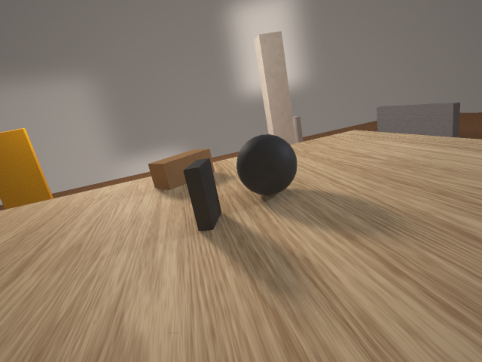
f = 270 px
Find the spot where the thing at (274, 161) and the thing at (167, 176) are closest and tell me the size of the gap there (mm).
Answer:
135 millimeters
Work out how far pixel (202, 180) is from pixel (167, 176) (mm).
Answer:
184 millimeters
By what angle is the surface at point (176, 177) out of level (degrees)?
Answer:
90°
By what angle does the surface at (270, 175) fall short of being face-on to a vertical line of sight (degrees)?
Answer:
84°
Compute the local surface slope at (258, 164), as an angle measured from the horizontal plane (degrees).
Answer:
75°
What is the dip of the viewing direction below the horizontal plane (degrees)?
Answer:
16°
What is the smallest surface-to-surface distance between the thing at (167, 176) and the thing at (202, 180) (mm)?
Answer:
144 millimeters
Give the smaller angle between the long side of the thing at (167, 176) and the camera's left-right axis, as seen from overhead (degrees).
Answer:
49°
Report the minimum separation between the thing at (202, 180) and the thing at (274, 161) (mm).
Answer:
31 millimeters
